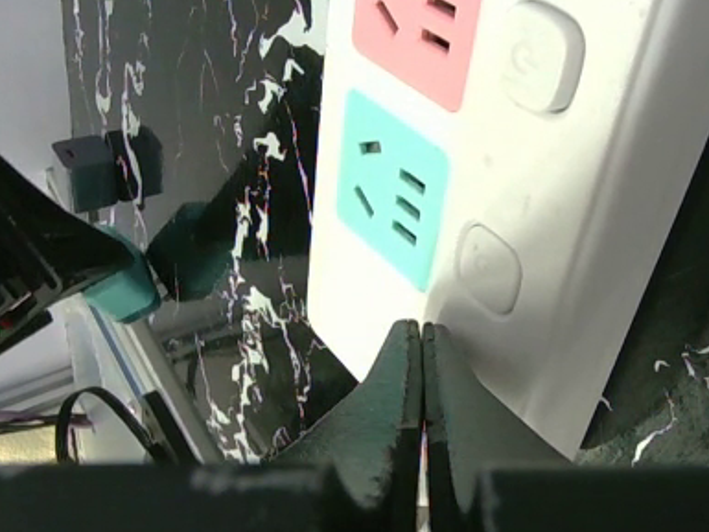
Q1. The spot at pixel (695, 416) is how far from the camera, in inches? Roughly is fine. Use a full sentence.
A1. The spot at pixel (695, 416) has a depth from the camera of 5 inches.

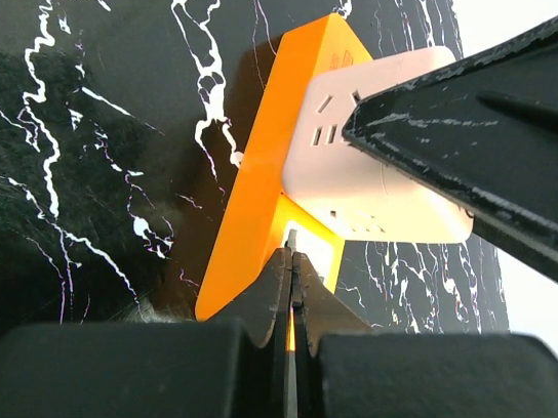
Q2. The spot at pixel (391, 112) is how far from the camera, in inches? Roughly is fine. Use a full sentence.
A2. The spot at pixel (391, 112) has a depth from the camera of 4 inches.

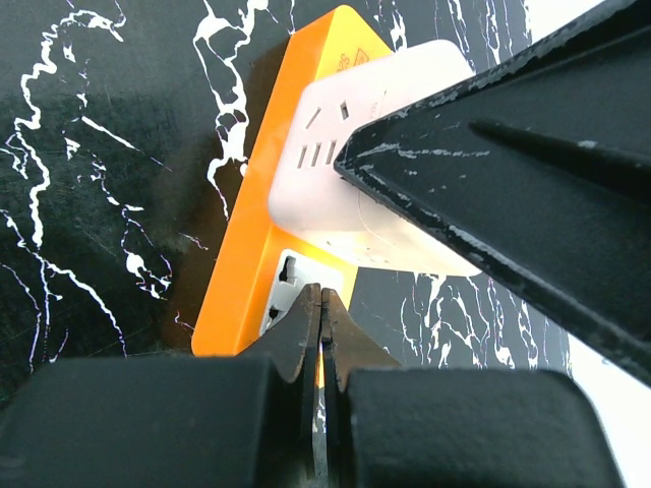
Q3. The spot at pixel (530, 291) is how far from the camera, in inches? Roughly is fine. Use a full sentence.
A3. The spot at pixel (530, 291) has a depth from the camera of 2 inches.

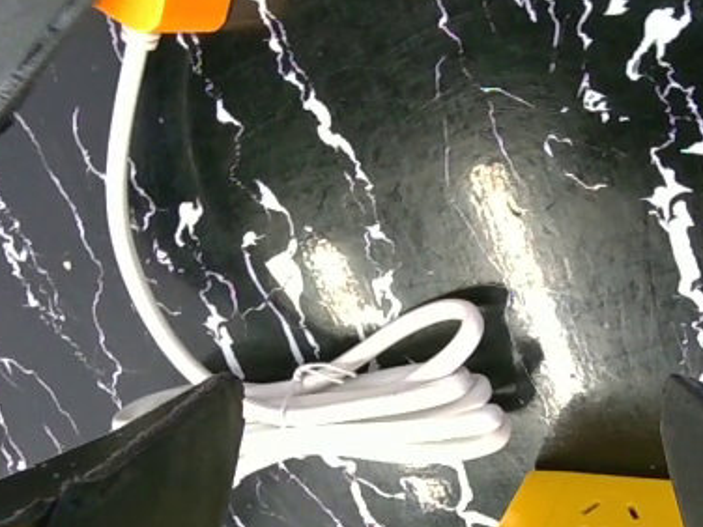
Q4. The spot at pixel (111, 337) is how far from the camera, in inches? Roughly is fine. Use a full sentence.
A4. The spot at pixel (111, 337) has a depth from the camera of 14 inches.

